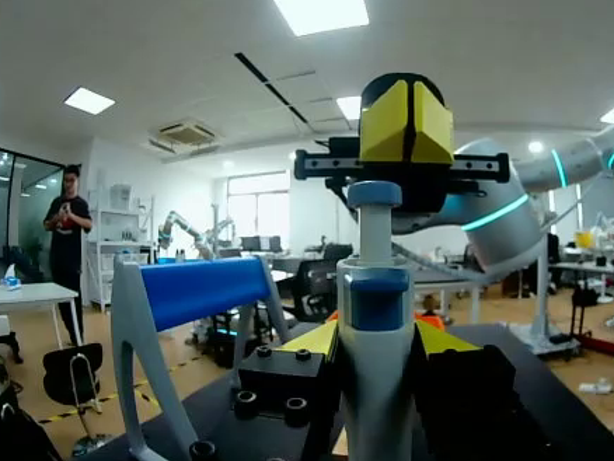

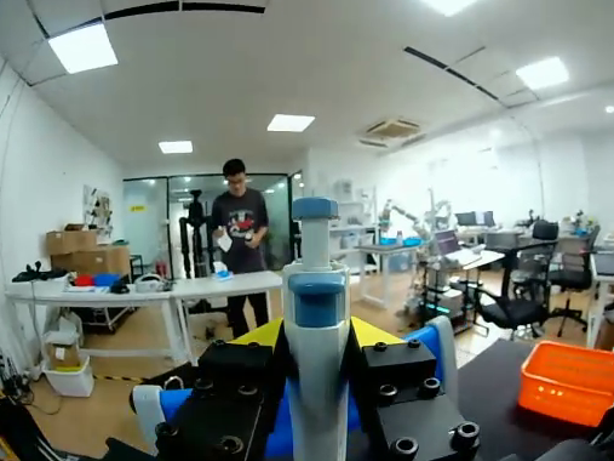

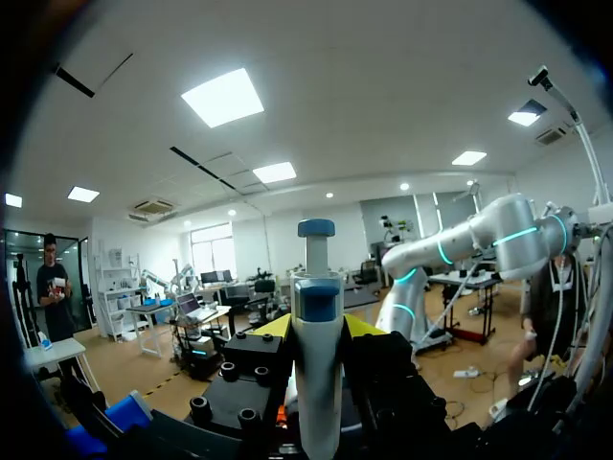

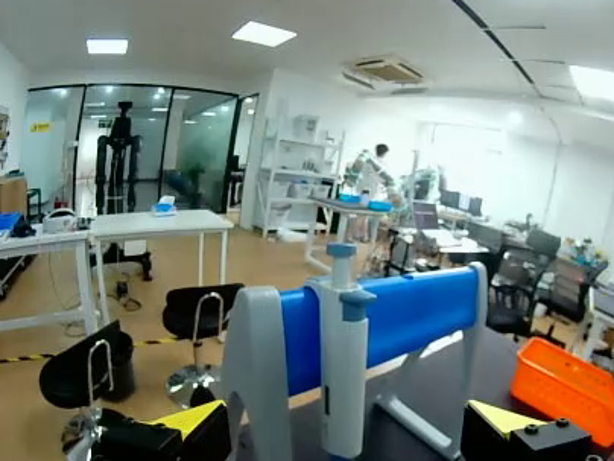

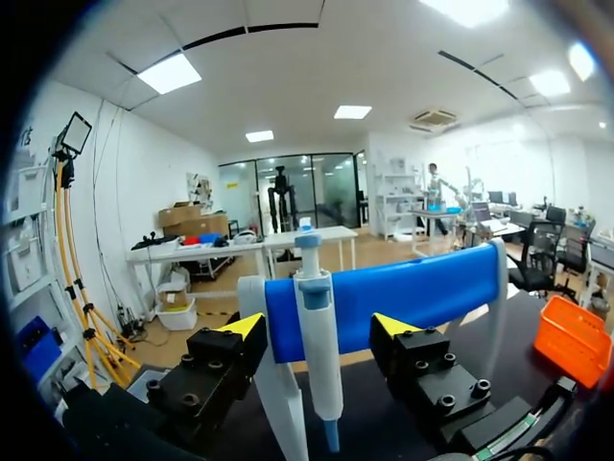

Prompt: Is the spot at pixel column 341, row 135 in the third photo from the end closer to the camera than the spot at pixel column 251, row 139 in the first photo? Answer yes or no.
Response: yes

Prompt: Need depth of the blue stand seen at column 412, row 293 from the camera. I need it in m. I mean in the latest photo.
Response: 0.16 meters

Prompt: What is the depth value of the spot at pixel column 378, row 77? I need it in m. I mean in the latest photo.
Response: 1.90 meters

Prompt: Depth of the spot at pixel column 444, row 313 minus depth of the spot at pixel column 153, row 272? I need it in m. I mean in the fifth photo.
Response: -1.92 meters

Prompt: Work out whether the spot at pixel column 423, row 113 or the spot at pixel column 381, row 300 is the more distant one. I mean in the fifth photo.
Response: the spot at pixel column 423, row 113

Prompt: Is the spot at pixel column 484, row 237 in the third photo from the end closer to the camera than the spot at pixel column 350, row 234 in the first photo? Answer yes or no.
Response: yes

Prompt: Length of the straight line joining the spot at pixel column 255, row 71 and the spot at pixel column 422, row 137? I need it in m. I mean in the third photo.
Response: 2.41 meters

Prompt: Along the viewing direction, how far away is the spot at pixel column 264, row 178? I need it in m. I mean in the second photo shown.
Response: 5.87 meters

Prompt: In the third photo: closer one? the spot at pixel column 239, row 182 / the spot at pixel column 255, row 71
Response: the spot at pixel column 255, row 71

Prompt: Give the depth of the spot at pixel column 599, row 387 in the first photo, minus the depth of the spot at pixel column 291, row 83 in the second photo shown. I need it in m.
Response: -1.47 meters

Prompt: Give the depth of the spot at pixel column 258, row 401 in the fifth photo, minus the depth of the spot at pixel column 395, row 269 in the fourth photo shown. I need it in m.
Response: -2.14 meters

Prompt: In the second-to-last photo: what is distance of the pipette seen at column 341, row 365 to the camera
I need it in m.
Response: 0.18 meters

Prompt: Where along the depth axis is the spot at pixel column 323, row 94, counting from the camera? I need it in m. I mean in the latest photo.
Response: 2.45 meters

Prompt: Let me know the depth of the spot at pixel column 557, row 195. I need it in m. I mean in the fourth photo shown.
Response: 4.02 meters

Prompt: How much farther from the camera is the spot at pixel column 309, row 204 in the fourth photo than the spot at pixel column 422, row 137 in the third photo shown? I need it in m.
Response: 2.55 meters

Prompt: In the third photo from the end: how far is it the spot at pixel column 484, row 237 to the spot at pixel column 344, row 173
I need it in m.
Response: 3.60 meters

